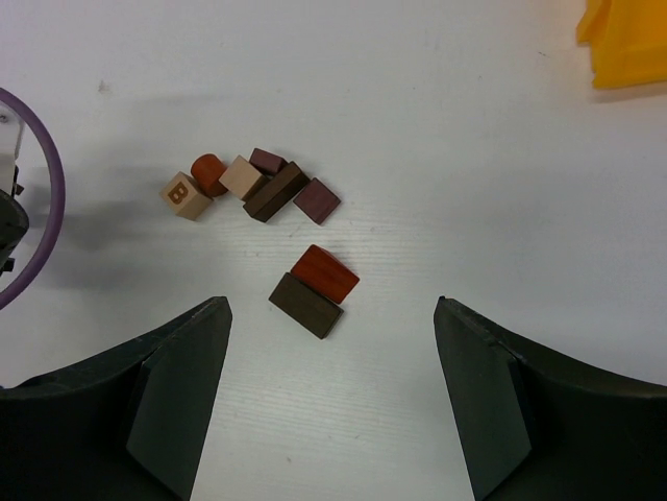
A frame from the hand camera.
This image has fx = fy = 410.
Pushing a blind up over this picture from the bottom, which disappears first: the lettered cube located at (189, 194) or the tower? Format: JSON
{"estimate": "the tower"}
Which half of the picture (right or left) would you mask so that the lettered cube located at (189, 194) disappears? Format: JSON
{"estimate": "left"}
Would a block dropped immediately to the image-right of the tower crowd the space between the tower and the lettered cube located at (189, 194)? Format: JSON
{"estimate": "no"}
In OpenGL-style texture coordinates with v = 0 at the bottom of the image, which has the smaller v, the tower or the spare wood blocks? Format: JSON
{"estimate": "the tower"}
